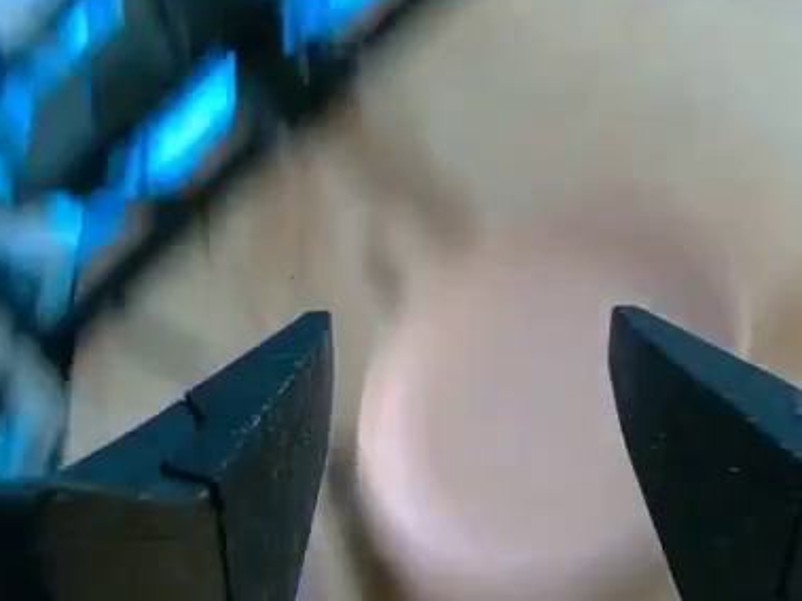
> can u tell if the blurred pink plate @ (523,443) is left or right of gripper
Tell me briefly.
Hmm, right.
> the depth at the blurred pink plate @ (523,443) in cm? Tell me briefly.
Maybe 32.4 cm.
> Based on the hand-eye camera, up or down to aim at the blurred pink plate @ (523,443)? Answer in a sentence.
Shift down.
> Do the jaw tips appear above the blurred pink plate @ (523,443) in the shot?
Yes.
